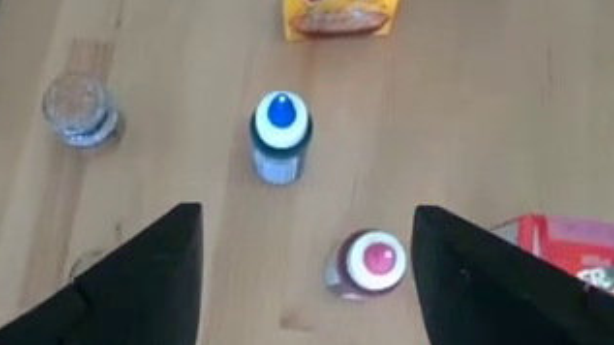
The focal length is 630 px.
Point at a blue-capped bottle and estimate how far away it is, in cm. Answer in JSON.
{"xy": [281, 134], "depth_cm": 32.3}
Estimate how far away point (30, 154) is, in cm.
42.3
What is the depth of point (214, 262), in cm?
39.8
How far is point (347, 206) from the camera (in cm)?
40.7
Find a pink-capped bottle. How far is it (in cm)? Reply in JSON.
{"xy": [370, 262], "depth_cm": 30.0}
